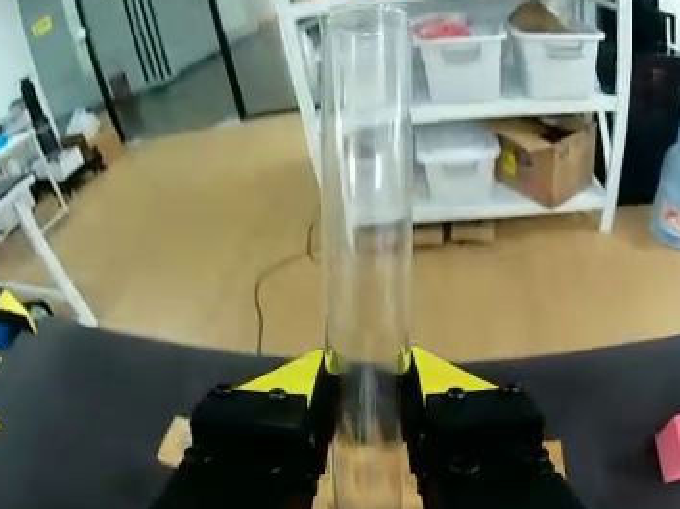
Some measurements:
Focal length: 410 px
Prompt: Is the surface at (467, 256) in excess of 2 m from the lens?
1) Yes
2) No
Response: 2

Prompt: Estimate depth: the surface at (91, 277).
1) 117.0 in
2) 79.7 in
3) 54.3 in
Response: 2

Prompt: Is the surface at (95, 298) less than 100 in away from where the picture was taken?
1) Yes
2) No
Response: 1

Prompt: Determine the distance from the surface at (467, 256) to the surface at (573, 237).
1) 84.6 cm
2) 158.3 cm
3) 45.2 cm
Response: 3

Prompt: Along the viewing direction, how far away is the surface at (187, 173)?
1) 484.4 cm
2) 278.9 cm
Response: 2

